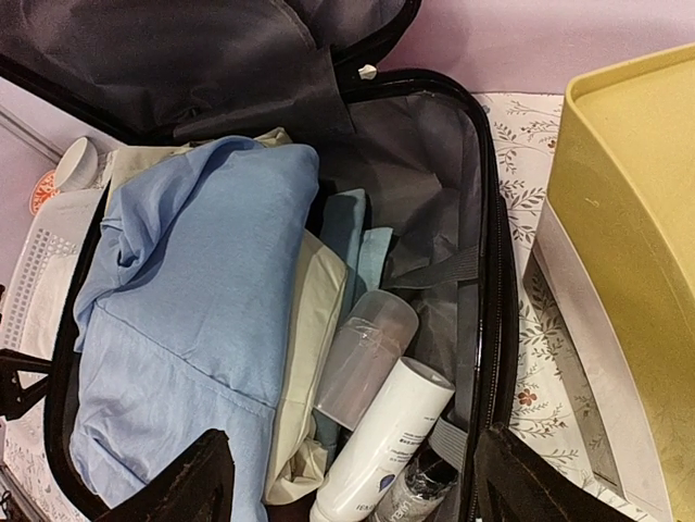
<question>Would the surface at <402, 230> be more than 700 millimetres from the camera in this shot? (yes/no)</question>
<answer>no</answer>
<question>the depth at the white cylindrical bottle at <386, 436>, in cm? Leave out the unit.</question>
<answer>21.6</answer>
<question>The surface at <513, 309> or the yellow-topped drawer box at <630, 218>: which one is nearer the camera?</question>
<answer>yellow-topped drawer box at <630, 218></answer>
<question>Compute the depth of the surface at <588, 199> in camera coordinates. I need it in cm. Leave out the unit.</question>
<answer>12.3</answer>
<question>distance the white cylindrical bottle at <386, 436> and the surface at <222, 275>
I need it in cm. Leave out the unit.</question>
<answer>14.8</answer>
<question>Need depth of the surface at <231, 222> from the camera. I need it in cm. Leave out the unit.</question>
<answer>24.7</answer>
